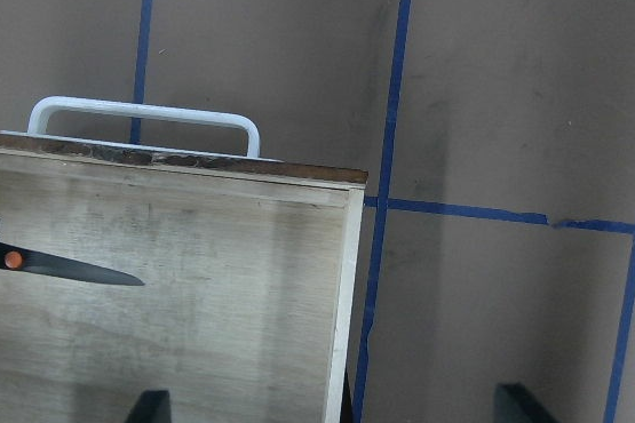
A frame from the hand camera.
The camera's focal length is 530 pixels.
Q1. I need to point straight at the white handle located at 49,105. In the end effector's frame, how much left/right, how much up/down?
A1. 18.8 cm to the left / 10.9 cm up

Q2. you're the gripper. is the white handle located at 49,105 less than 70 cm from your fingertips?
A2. yes

